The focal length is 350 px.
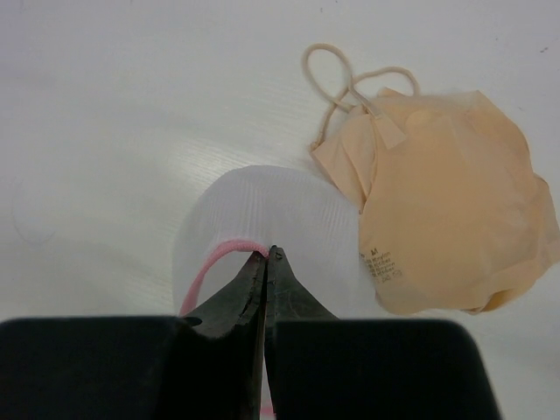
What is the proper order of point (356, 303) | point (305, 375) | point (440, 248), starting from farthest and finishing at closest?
1. point (356, 303)
2. point (440, 248)
3. point (305, 375)

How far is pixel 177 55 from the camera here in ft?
1.04

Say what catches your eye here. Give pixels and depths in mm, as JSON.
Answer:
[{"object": "soft tan-beige fabric bra", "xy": [446, 227], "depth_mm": 250}]

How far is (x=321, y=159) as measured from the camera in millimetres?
269

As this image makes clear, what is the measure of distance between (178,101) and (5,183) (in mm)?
189

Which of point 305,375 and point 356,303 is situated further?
point 356,303

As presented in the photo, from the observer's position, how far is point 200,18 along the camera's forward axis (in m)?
0.32

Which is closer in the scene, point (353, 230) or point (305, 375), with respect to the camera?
point (305, 375)

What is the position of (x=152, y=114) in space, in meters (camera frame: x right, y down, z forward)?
(-0.118, -0.090, 0.316)

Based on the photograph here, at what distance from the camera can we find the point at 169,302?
299mm

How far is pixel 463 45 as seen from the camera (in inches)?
11.17

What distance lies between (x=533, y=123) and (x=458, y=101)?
60 mm

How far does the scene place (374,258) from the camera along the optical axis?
266 millimetres

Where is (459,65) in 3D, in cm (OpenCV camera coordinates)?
(14.7, -12.2, 28.3)

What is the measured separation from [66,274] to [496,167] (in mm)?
379

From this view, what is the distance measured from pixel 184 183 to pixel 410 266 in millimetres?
200

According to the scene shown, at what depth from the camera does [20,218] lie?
32.6 centimetres

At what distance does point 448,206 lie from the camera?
253 millimetres
